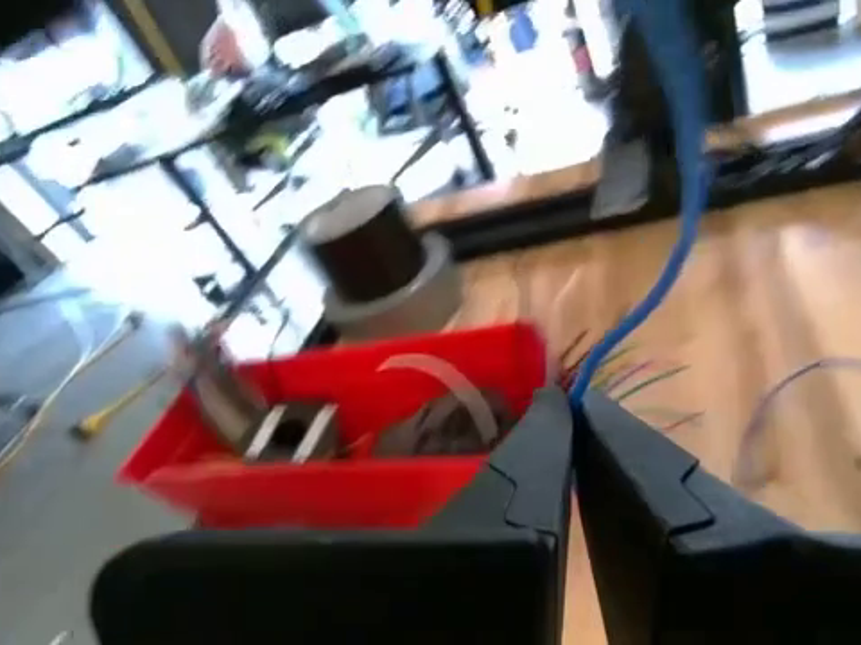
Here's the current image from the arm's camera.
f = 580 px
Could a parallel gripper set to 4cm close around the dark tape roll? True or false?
False.

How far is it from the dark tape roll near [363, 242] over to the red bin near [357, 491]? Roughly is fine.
A straight line from the dark tape roll near [363, 242] to the red bin near [357, 491] would be 25cm long.

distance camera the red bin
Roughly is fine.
The distance between the lens and the red bin is 32cm.

